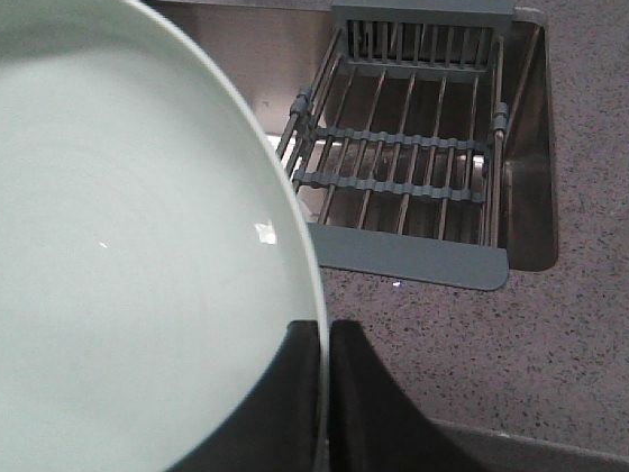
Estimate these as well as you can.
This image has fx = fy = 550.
What is the distance between the point at 584,344 and the point at 627,38, measured point to point in centimeters? Round it.
=> 35
Compute the depth of the point at 622,419 in camera coordinates. Report lengths in centimeters. Round it.
=> 29
Please compare the point at 346,110 and the point at 627,38 and say which is nearer to the camera.
=> point at 627,38
Which is further into the scene, the point at 5,350 or the point at 584,344?
=> point at 584,344
How far does the camera sit from the point at 108,306 in centimeters? Round it.
=> 16
The point at 522,374 — depth in centimeters? Round it.
=> 31
